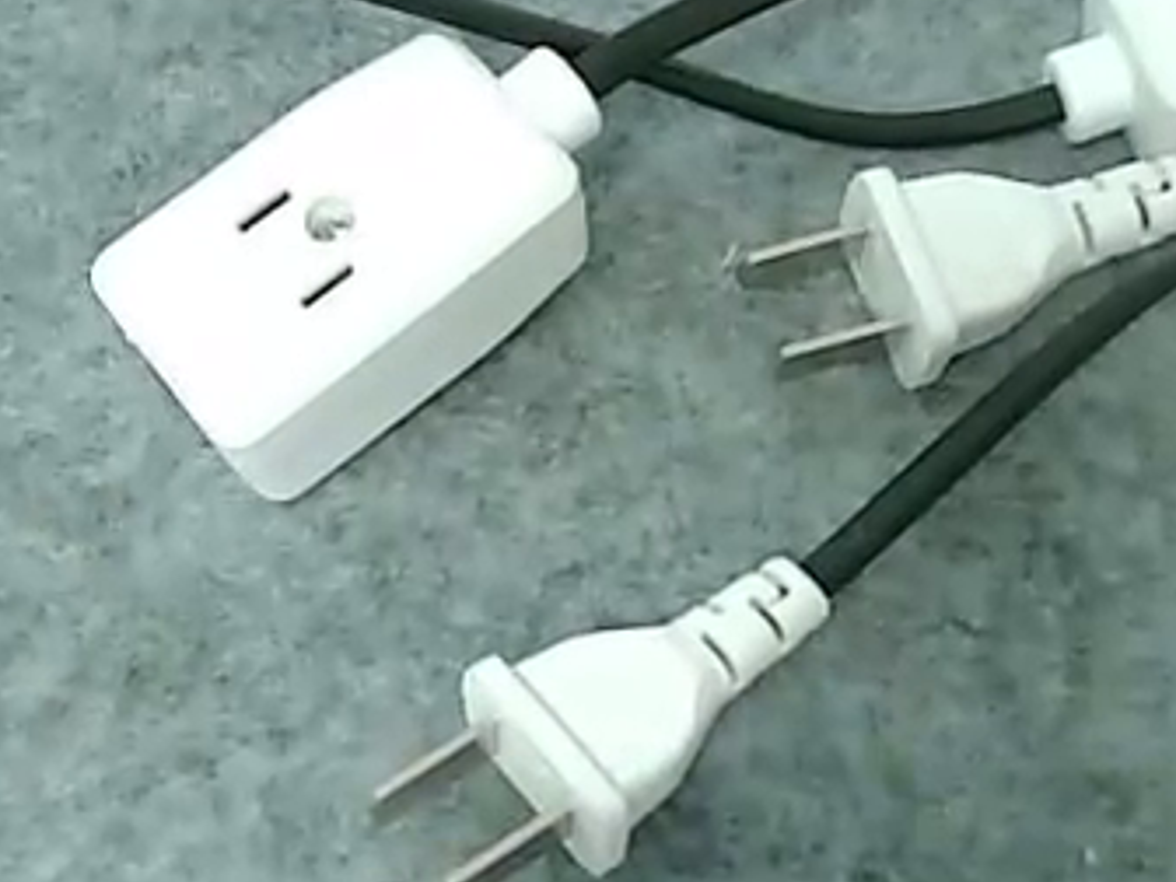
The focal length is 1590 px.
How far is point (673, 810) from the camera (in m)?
0.151
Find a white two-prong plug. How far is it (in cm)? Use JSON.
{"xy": [589, 736], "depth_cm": 14.2}
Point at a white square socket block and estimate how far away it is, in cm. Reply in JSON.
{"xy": [351, 253], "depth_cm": 15.0}
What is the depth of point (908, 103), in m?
0.173
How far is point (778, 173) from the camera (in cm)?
16.9
